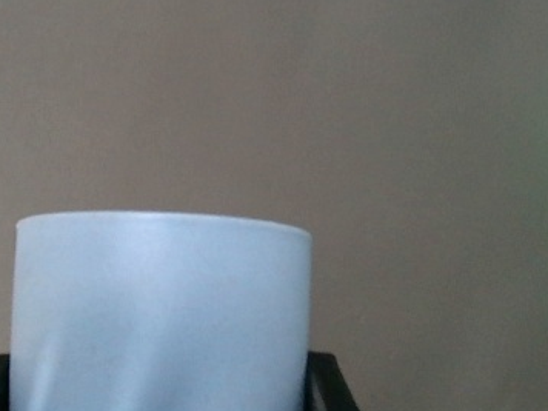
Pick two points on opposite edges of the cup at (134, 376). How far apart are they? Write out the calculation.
True span ≈ 6.4 cm
Edges: (10, 374), (301, 380)
Span in the image = √((301 - 10)² + (380 - 374)²) = 291 px
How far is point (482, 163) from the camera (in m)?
0.528
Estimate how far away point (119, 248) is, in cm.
11.5
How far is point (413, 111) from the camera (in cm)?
51.7
